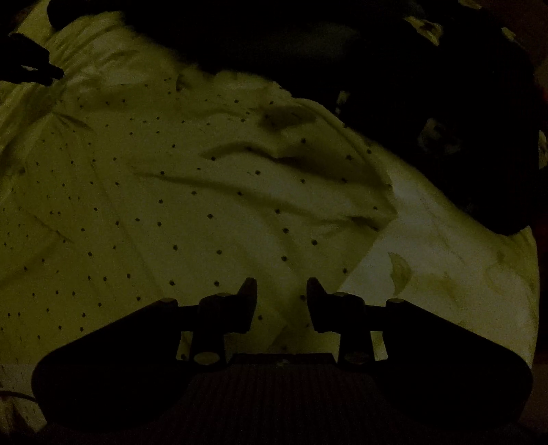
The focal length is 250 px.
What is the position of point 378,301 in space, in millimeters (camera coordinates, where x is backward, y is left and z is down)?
(-199, -87, 67)

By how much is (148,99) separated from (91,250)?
0.636 feet

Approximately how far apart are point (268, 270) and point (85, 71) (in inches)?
16.93

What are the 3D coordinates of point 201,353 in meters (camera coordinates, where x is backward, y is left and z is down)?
(-0.060, 0.021, 0.035)

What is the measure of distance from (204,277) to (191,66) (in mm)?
282

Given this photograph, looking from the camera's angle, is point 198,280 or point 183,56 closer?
point 198,280

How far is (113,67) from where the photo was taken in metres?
0.272

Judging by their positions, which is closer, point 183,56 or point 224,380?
point 224,380

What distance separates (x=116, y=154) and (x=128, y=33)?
0.271 m

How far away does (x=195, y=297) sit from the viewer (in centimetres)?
19.1

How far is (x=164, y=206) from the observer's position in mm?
216

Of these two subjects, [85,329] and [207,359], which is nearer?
[207,359]

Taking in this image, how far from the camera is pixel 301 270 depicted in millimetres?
202

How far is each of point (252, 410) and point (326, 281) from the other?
167 millimetres

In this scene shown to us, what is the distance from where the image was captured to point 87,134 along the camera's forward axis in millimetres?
234

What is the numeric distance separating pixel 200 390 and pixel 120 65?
0.422 meters

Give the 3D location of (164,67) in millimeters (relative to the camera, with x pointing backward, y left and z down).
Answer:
(-284, 160, -222)

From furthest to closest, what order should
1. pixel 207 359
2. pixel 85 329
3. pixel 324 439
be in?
pixel 85 329
pixel 207 359
pixel 324 439

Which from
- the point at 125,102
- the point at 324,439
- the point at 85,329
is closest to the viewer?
the point at 324,439

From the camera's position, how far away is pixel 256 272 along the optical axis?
201 mm

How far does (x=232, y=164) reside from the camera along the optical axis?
22.7cm

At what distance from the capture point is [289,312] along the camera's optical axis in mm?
191

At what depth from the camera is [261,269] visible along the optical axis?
0.663 ft
